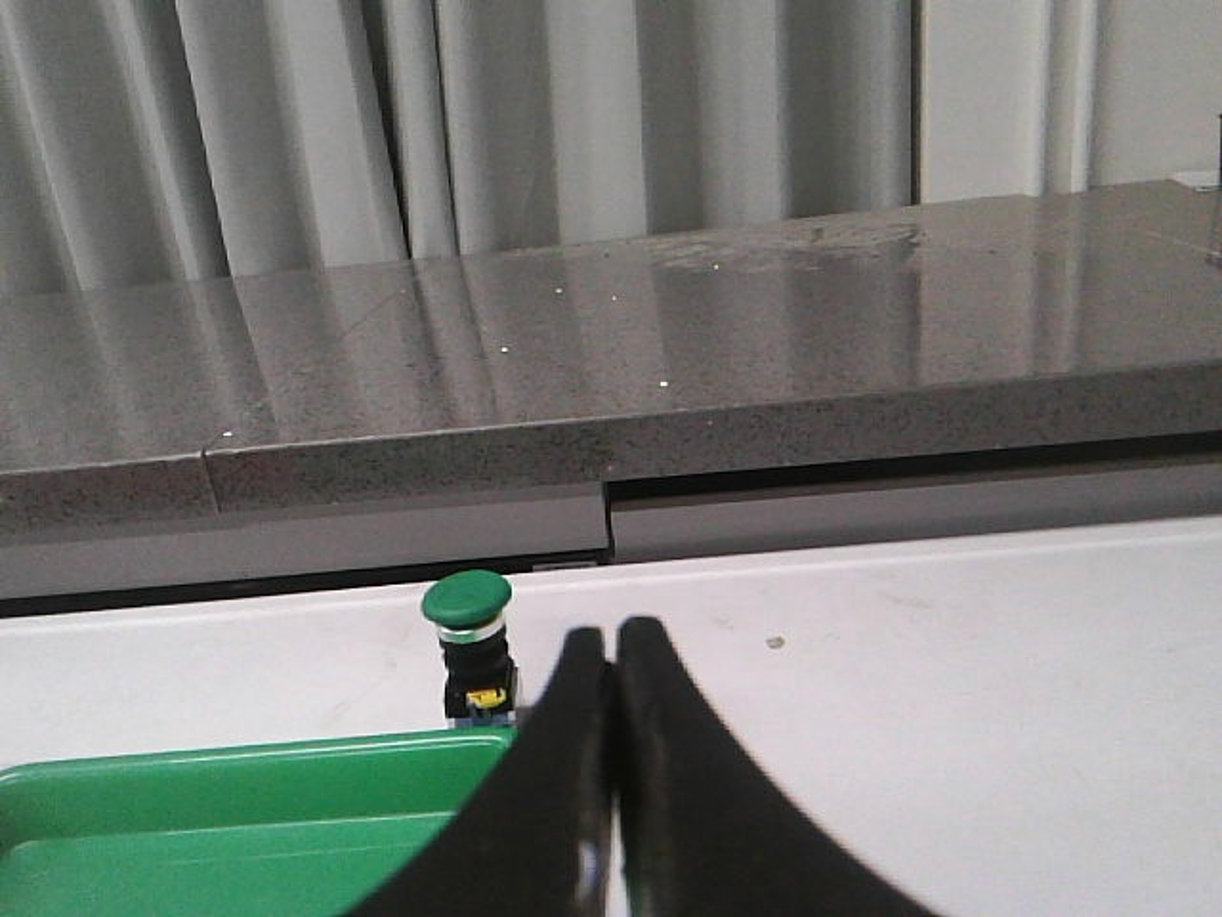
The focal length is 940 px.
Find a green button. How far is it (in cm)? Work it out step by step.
Position in the image: (464, 600)
Opposite edges: (424, 598), (508, 598)
Apparent span = 508 - 424 = 84 px
Physical span ≈ 3.6 cm
Distance from the camera = focal length × physical span / apparent span = 940 × 3.6 / 84 = 40.3 cm
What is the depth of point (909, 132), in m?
1.067
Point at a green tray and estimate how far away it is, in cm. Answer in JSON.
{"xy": [260, 830], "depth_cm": 39.1}
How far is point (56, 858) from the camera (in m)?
0.387
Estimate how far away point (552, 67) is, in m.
1.092
